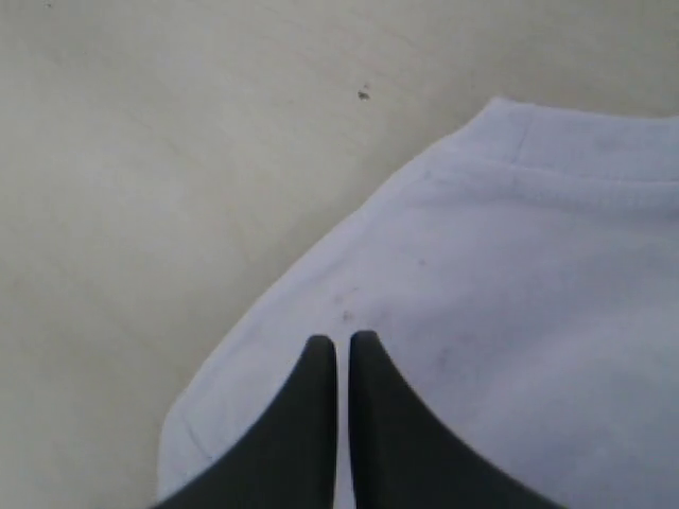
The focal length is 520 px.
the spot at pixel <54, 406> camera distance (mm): 251
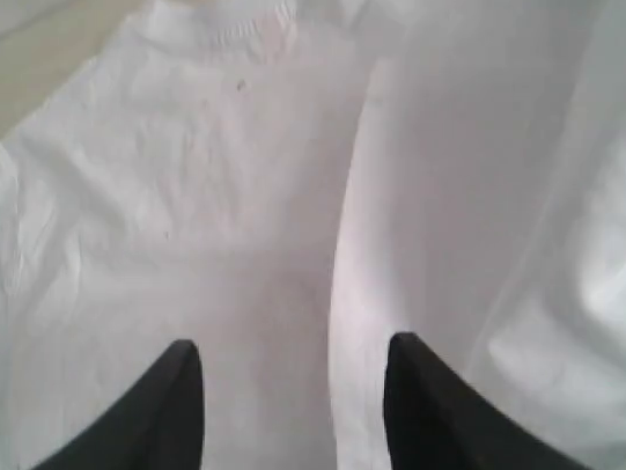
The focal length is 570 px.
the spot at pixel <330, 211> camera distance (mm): 241
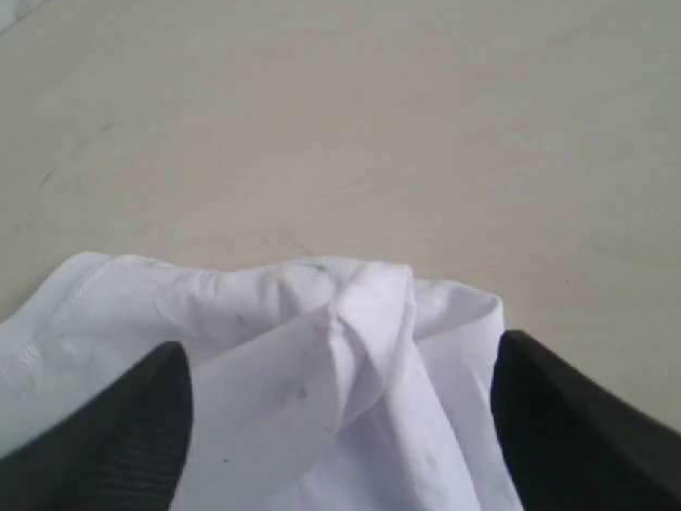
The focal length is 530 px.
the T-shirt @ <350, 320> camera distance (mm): 164
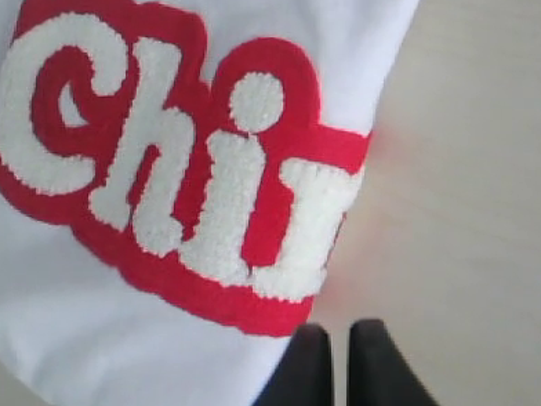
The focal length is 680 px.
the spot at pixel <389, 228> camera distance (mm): 217
